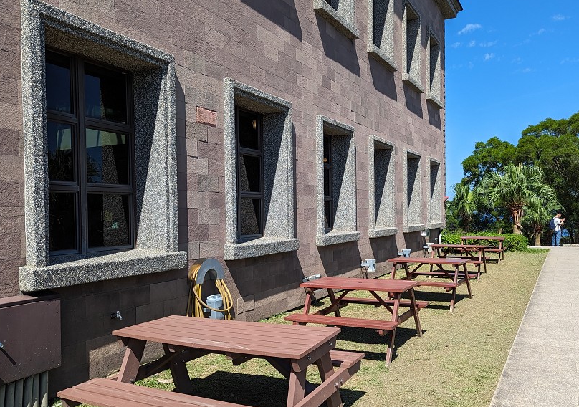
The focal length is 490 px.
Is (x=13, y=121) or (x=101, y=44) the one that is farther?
(x=101, y=44)

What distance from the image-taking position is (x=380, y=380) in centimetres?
445

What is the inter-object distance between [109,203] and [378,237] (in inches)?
280

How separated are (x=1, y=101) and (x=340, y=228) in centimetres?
683

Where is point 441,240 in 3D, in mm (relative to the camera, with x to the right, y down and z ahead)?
(5390, 1307, 17146)

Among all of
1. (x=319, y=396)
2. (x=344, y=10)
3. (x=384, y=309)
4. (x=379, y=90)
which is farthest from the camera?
(x=379, y=90)

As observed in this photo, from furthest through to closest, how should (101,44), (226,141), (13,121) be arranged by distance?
(226,141), (101,44), (13,121)

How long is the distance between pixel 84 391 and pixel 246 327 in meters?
1.17

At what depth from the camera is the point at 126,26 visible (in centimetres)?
472

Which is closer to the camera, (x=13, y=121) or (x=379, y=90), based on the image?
(x=13, y=121)

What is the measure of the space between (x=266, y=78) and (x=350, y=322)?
11.9ft

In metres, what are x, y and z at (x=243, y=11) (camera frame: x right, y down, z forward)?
(-0.60, -2.49, 6.38)

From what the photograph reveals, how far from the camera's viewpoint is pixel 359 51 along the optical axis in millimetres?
9860

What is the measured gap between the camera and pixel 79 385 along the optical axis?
320 centimetres

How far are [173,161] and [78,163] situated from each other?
2.99ft

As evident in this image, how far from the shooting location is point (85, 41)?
14.1ft

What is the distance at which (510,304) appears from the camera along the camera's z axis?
26.1 feet

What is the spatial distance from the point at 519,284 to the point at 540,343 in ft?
16.5

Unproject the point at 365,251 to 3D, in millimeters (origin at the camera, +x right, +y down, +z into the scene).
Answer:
(1591, 1018, 10218)

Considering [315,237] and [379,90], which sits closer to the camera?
[315,237]

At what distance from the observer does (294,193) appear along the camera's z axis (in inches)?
298

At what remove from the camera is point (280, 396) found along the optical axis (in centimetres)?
406

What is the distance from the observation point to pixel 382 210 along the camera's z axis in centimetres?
1183
